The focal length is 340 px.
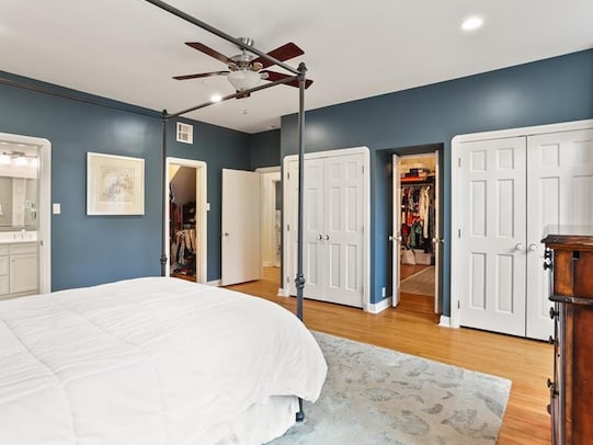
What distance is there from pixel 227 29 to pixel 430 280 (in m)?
5.62

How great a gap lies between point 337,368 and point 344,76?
112 inches

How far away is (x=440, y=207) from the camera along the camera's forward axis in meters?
4.09

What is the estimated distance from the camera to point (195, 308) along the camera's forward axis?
177cm

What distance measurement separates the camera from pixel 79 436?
1.01m

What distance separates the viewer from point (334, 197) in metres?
4.63

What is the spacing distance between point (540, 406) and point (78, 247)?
4568 millimetres

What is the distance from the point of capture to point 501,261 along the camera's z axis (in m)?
3.58

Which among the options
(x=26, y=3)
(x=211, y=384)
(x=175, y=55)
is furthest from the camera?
(x=175, y=55)

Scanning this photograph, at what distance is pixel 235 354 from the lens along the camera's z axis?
1490 millimetres

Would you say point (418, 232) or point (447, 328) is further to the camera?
point (418, 232)

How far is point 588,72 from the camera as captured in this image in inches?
123

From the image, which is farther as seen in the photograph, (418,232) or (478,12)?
(418,232)

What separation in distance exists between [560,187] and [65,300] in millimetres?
4109

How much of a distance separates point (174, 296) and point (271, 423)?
0.88m

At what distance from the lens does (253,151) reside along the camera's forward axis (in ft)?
20.2

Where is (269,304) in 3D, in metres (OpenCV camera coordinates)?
(-0.17, 0.48, 2.02)

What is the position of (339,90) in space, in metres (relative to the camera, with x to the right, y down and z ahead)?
(0.50, -1.56, 4.02)

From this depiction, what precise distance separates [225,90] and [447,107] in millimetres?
2550

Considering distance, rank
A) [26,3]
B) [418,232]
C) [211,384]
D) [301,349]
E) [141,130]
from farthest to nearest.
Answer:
[418,232] > [141,130] > [26,3] > [301,349] > [211,384]

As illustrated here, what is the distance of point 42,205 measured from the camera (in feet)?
11.9

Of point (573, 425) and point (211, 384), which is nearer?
point (573, 425)

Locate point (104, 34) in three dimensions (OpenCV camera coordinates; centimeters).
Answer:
(-154, -150, 262)
